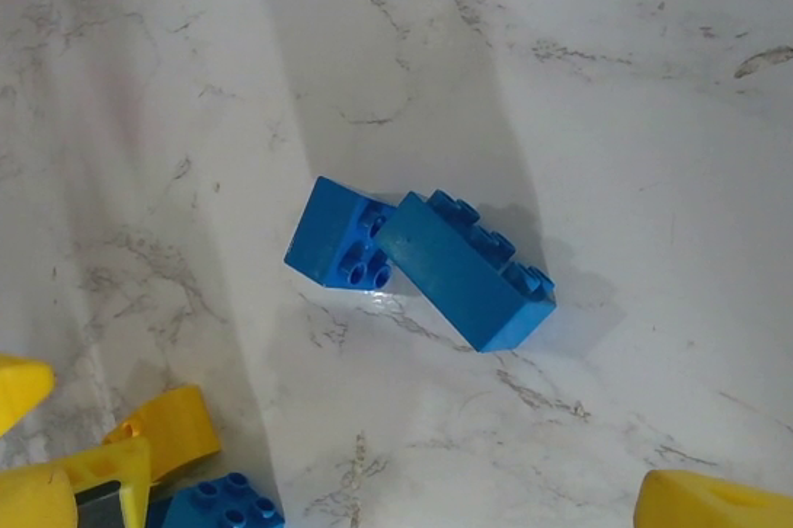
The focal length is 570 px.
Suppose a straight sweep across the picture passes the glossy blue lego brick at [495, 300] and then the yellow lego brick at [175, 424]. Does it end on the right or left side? Left
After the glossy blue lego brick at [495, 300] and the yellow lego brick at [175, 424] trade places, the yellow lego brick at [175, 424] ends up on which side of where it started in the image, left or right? Right
